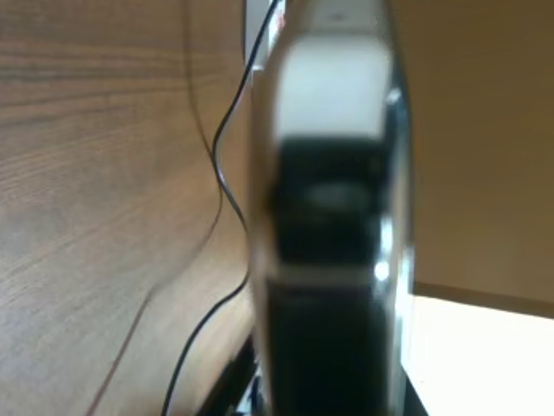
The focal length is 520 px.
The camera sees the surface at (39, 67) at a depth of 26.2 cm.
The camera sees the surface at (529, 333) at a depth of 234.5 cm.
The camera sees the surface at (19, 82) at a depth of 25.2 cm.
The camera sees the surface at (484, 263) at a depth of 88.8 cm.
